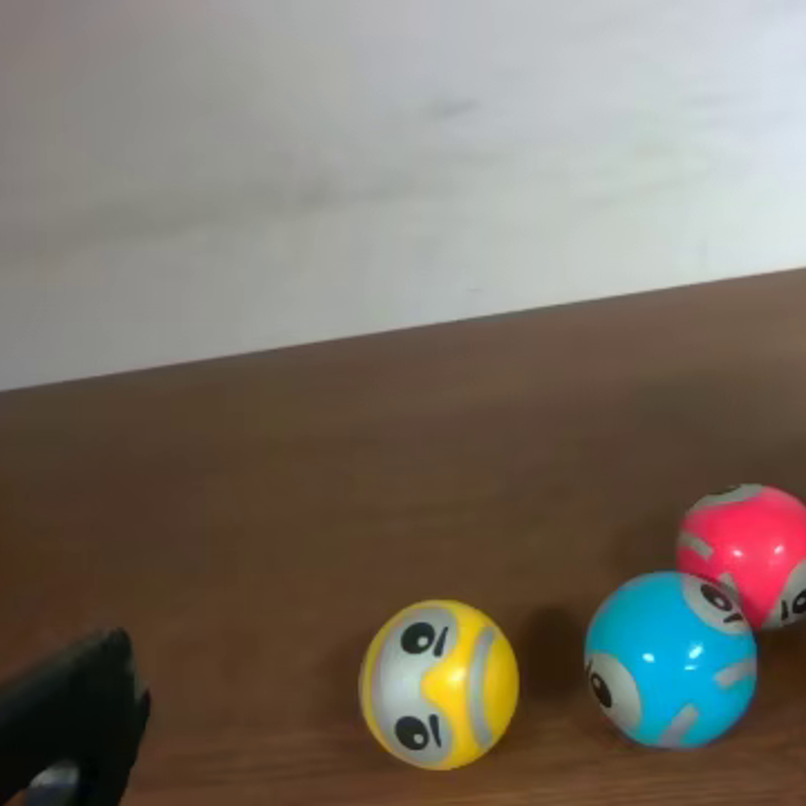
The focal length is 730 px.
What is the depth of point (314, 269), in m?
0.618
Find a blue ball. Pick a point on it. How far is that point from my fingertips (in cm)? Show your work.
Where the fingertips would meet: at (487, 662), depth ~ 9.5 cm
Blue ball: at (668, 657), depth ~ 23.3 cm
Ahead = object depth - fingertip depth = 23.3 - 9.5 = 13.8 cm
Right of the fingertips ~ 5.6 cm
Down from the fingertips ~ 4.7 cm
Straight-line distance = sqrt(ahead**2 + right**2 + down**2) = sqrt(13.8**2 + 5.6**2 + 4.7**2) = 15.6 cm
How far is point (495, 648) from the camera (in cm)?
25.6
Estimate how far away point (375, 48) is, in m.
0.529
